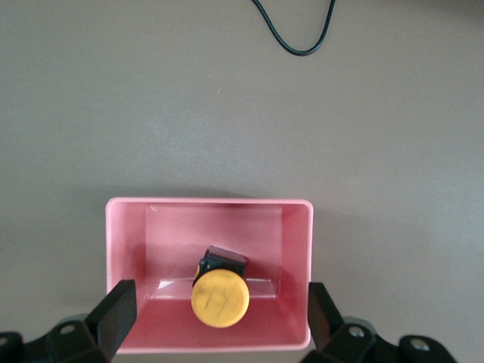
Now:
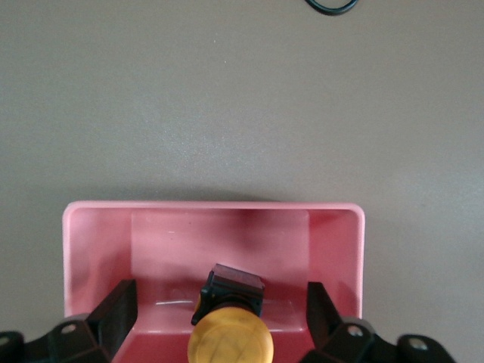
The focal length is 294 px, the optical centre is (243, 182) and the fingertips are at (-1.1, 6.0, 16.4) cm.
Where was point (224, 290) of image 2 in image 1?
[216, 262]
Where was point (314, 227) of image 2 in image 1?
[284, 218]
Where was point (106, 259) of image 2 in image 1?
[132, 243]
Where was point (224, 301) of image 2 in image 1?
[216, 268]
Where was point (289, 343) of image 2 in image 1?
[264, 304]
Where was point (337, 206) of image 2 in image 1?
[294, 201]
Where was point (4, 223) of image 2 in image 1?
[48, 215]
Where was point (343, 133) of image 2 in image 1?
[308, 146]
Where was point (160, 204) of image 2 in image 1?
[169, 200]
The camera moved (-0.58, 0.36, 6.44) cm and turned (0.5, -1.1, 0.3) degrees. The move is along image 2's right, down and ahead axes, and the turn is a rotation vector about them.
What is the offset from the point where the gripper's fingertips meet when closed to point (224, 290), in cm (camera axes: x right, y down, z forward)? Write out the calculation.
In image 1: (216, 262)
Lens distortion: small
Without the rotation = (216, 262) rotated by (-0.5, 1.1, -0.3) degrees = (222, 265)
Shift in y = 265 - 290 = -25 px
Pixels from centre = 265 - 182 = 83 px
Depth = (focal length · move down - pixels from centre · move ahead) / shift = (294 · 0.36 - 83 · 6.44) / (-25) = (105.84 - 534.52) / (-25) = -428.68 / (-25) = 17.1 cm
Right of the camera = (x - centre x) · depth / focal length = (224 - 243) · 17.1 / 294 = -1.1 cm
Down from the camera = (y - centre y) · depth / focal length = (290 - 182) · 17.1 / 294 = 6.3 cm
Offset = (right, down, depth) - fingertips = (-1.1, 6.3, 17.1) - (-1.1, 6.0, 16.4) = (0.0, 0.3, 0.7) cm
Is that point where the fingertips would close? maybe
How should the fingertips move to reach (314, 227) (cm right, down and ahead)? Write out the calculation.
In image 1: (284, 218)
Lens distortion: small
Without the rotation = (284, 218) rotated by (-0.5, 1.1, -0.3) degrees = (290, 220)
Shift in x = 290 - 314 = -24 px
Pixels from centre = 290 - 243 = 47 px
Depth = (focal length · move right - pixels from centre · move ahead) / shift = (294 · (-0.58) - 47 · 6.44) / (-24) = (-170.52 - 302.68) / (-24) = -473.2 / (-24) = 19.7 cm
Right of the camera = (x - centre x) · depth / focal length = (314 - 243) · 19.7 / 294 = 4.8 cm
Down from the camera = (y - centre y) · depth / focal length = (227 - 182) · 19.7 / 294 = 3.0 cm
Offset = (right, down, depth) - fingertips = (4.8, 3.0, 19.7) - (-1.1, 6.0, 16.4) = (5.9, -3.0, 3.3) cm
Is that point where the fingertips would close? no
